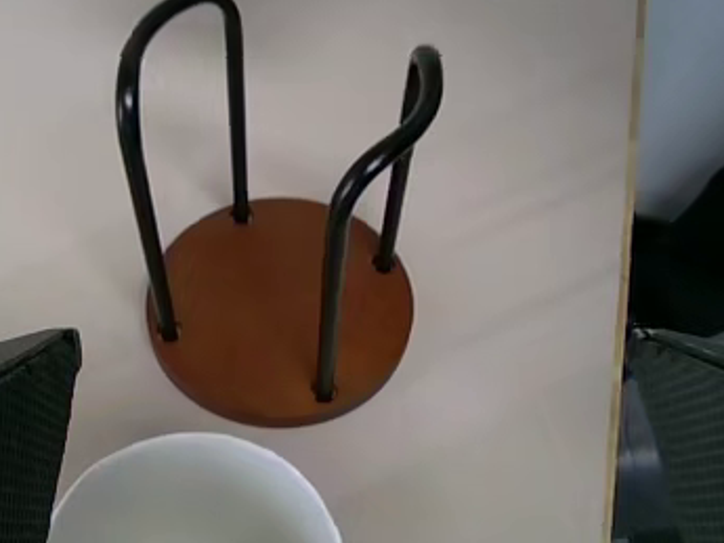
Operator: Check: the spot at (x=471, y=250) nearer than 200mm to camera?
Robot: Nope
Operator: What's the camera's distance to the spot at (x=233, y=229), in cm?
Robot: I'd estimate 34.1cm.
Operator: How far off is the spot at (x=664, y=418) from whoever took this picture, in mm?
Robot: 103mm or so.
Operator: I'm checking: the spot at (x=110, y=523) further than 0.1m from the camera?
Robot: Yep
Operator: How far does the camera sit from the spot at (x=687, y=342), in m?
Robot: I'd say 0.098m.
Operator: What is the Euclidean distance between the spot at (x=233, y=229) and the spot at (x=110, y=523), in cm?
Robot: roughly 15.9cm
